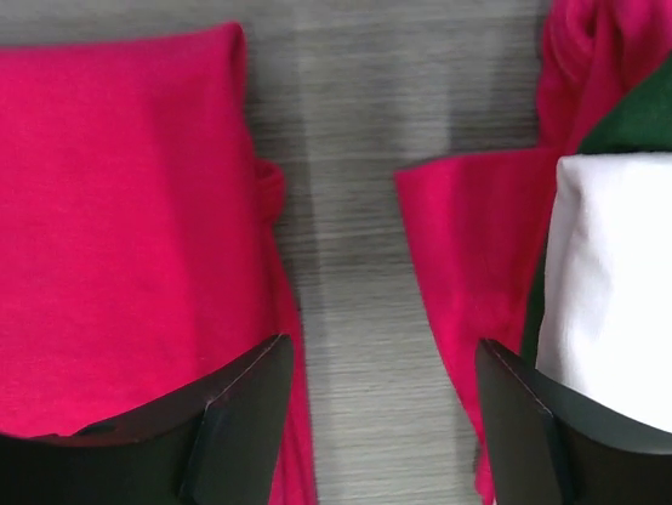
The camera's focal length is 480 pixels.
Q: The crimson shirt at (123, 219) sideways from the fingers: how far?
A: About 3.0 inches left, I think.
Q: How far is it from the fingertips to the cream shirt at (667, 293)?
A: Distance is 3.2 inches.
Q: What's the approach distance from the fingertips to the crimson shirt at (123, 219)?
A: 1.0 inches in the pointing direction.
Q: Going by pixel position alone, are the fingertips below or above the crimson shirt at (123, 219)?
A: In the shot, the fingertips are below the crimson shirt at (123, 219).
